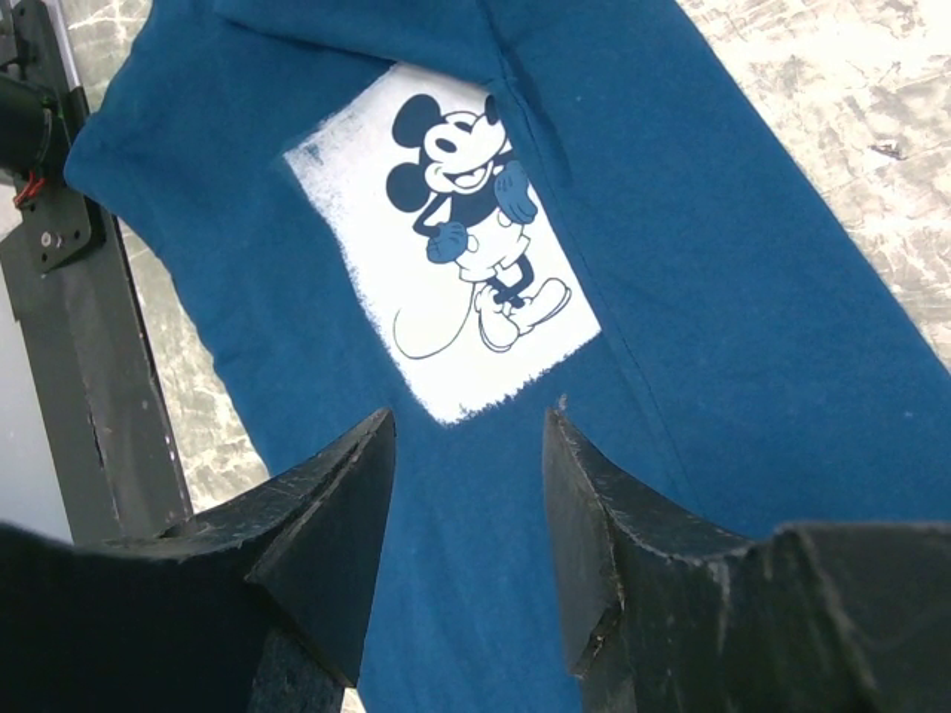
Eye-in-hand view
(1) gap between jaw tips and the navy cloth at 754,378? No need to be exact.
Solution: About 0.15 m from the navy cloth at 754,378.
